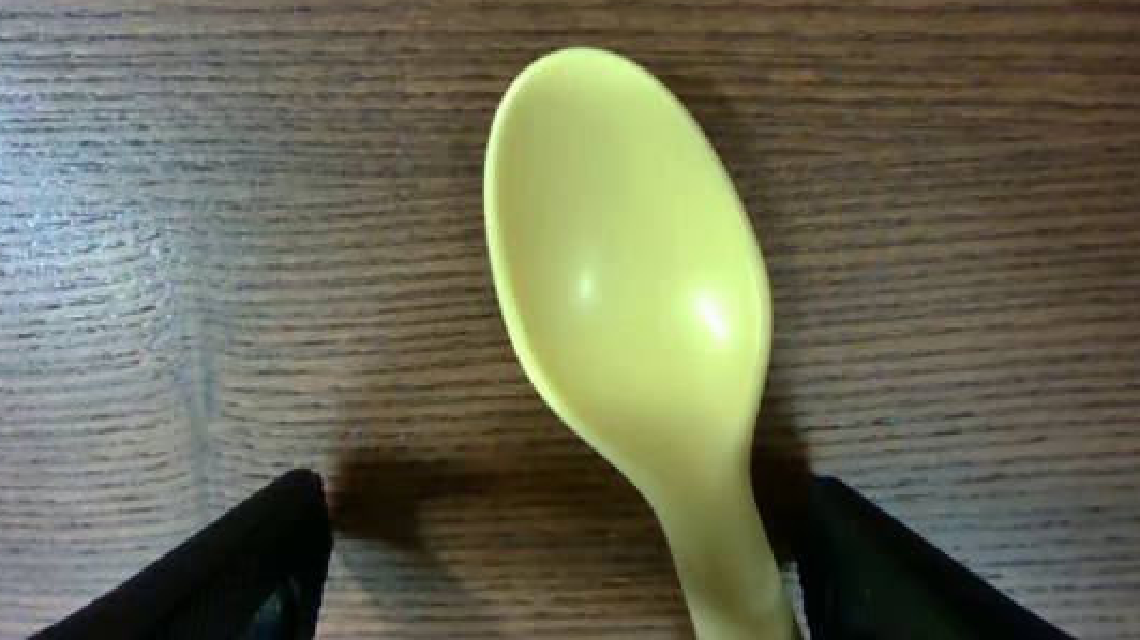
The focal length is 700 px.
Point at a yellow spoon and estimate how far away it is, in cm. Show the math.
Location: (626, 257)
Endpoints: (539, 389), (770, 312)
Size in pixels = √((770 − 539)² + (389 − 312)²) = 243 px
True size ≈ 3.1 cm
Distance from the camera = focal length × true size ÷ size in pixels = 700 × 3.1 ÷ 243 = 8.9 cm
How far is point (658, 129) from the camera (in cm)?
8.8
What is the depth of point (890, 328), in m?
0.096
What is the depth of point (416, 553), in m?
0.100
